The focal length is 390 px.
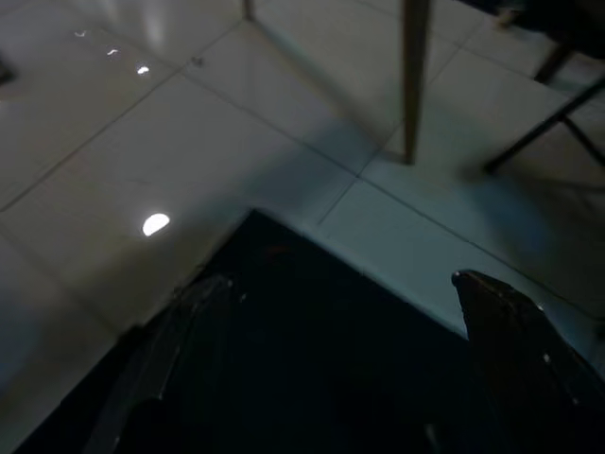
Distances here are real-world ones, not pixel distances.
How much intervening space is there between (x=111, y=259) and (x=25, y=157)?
0.326 m

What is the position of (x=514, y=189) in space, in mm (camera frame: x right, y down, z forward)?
(486, -90, 900)

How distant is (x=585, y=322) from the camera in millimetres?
791

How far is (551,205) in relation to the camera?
886mm

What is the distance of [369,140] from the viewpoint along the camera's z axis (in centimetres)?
94.7

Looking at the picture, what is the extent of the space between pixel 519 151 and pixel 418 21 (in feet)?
1.643

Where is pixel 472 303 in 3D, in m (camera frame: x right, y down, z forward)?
(0.044, 0.020, 0.103)

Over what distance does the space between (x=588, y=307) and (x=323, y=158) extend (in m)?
0.649

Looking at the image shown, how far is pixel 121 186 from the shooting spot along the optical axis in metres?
0.872

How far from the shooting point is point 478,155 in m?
0.941

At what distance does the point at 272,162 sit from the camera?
89.9cm

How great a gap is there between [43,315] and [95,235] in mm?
189

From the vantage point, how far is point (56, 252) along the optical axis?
0.830 meters

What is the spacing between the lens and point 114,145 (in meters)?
0.903

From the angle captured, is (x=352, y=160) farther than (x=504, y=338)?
Yes

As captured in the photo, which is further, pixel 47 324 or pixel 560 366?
pixel 47 324

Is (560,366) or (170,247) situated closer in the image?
(560,366)
